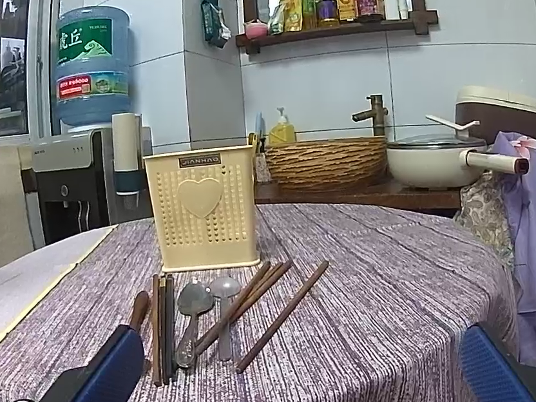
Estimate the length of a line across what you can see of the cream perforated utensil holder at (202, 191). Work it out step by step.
Actual size ≈ 12.9 cm
Edge pixels: (154, 214), (255, 205)
Size in pixels = √((255 − 154)² + (214 − 205)²) = 101 px
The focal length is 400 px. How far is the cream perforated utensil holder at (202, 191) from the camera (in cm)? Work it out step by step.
Distance from the camera = focal length × actual size ÷ size in pixels = 400 × 12.9 ÷ 101 = 51.1 cm
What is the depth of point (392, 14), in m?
1.21
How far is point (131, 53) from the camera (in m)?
1.19
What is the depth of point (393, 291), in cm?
38.2
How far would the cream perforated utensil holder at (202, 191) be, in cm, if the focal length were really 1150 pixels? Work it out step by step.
Distance from the camera = focal length × actual size ÷ size in pixels = 1150 × 12.9 ÷ 101 = 146.9 cm
